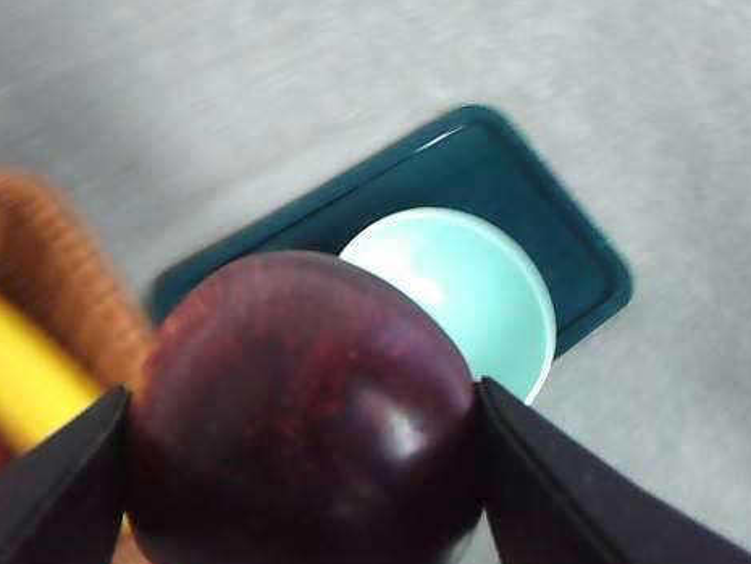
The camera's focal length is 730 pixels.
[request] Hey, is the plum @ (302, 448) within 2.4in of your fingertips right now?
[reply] yes
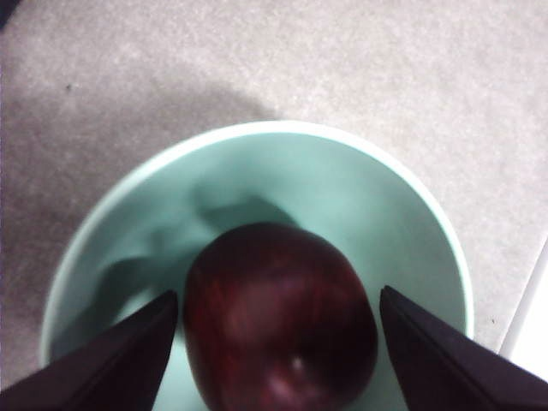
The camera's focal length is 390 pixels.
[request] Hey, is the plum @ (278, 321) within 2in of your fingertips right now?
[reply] yes
